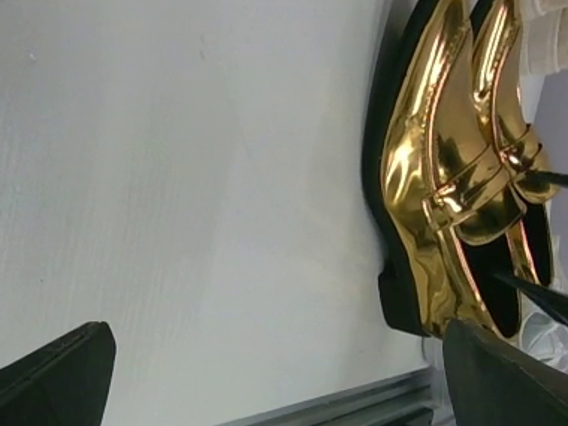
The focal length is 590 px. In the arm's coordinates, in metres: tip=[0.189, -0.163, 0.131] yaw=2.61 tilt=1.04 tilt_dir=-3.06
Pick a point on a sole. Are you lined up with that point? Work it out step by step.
Sole: pixel (395, 281)
Where the gripper would land if lowered vertically: (15, 246)
Offset right in the picture ~ 0.304 m
Offset up in the picture ~ -0.113 m
Picture right, in the arm's axes = (cos(yaw), sin(yaw)) = (cos(2.61), sin(2.61)) = (-0.862, 0.507)
Picture up, in the arm's axes = (-sin(yaw), cos(yaw)) = (-0.507, -0.862)
Move = offset right * picture right + offset up * picture up = 0.304 * (-0.862, 0.507) + (-0.113) * (-0.507, -0.862) = (-0.205, 0.252) m
New position = tip + move = (0.189, -0.163) + (-0.205, 0.252) = (-0.016, 0.089) m
Length of the move = sqrt((-0.205)**2 + 0.252**2) = 0.325 m
Lined up (within 0.02 m)? 0.325 >= 0.02, so no
